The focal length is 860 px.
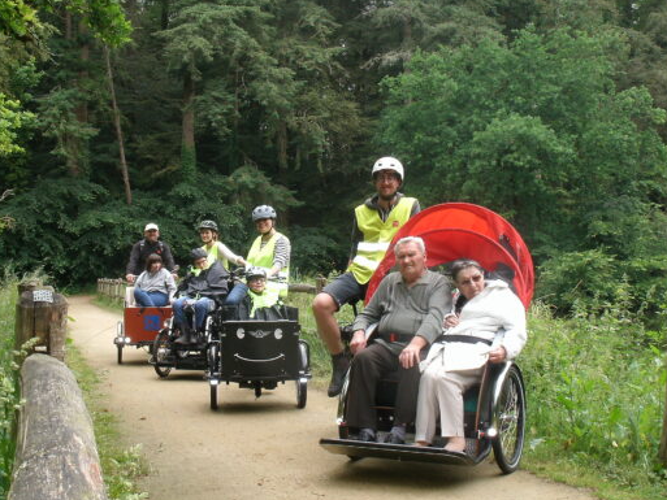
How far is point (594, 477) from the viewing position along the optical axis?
5.69 metres

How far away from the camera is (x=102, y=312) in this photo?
22983 mm

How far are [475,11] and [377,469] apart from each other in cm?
3334

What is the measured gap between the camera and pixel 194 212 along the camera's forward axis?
35752mm

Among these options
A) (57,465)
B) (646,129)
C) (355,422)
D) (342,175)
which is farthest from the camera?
(342,175)

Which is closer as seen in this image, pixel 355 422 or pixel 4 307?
pixel 355 422

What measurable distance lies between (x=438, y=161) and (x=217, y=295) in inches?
926

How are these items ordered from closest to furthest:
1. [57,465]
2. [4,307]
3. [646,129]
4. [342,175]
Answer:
[57,465], [4,307], [646,129], [342,175]

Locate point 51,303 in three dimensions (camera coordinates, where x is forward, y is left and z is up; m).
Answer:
(4.45, 1.46, -0.28)

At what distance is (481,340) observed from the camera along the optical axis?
19.1 feet

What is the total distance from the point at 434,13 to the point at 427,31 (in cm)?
99

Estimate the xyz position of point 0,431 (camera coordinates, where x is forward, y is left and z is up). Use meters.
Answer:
(4.10, 1.60, -0.87)

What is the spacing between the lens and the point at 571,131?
1276 inches

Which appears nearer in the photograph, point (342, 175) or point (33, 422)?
point (33, 422)

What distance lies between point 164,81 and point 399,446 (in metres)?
35.3

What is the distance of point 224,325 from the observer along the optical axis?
8.40 meters

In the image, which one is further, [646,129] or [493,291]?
[646,129]

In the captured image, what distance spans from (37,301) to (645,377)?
541 centimetres

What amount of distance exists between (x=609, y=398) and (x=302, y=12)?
1285 inches

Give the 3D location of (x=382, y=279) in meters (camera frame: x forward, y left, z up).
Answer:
(6.47, -0.37, -0.22)

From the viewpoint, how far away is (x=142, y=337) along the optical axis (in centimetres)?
1180

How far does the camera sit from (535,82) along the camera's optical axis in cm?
3190

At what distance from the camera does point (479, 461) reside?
551cm
